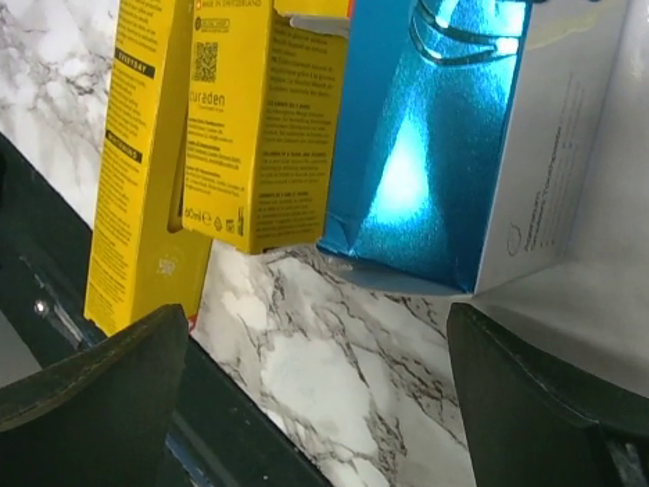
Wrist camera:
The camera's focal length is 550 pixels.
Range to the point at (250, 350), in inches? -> 9.0 in
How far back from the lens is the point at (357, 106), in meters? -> 0.115 m
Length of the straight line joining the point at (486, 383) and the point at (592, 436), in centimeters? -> 4.7 cm
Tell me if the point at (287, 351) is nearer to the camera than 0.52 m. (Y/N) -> Y
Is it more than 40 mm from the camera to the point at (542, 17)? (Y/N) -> Y
